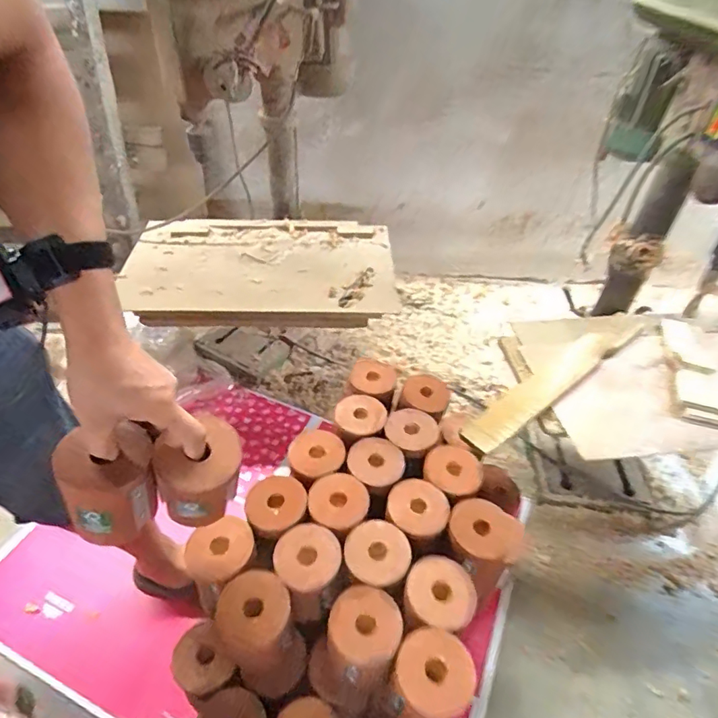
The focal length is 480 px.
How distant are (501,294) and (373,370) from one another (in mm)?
984

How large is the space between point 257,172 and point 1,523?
1107 mm

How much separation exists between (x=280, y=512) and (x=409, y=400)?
27.1cm

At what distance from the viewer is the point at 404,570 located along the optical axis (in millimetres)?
568

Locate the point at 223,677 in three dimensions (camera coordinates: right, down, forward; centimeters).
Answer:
(-15.7, 37.0, 56.2)

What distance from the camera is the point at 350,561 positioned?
570mm

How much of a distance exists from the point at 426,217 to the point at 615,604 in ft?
3.859

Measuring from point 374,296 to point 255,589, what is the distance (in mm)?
648

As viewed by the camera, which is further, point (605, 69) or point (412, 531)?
point (605, 69)

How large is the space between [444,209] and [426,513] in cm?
118.3

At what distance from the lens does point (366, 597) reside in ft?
1.756

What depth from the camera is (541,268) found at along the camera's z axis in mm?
1637

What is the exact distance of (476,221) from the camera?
1580 mm

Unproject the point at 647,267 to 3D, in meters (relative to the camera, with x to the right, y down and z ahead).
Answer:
(0.584, -0.186, 0.980)

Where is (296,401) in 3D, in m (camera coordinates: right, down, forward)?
(-0.160, 0.108, 1.242)

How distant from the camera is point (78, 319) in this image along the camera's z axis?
0.381 metres

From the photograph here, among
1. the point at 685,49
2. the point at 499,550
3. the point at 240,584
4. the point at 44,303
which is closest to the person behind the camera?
the point at 44,303

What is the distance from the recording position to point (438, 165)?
152.4 cm

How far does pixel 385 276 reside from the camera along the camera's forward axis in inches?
42.81

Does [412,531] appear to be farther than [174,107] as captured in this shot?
No

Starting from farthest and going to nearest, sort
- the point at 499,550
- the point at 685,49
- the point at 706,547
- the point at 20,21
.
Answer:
1. the point at 706,547
2. the point at 685,49
3. the point at 499,550
4. the point at 20,21

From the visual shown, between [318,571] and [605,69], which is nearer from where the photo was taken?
[318,571]

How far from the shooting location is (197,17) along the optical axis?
2.709 feet
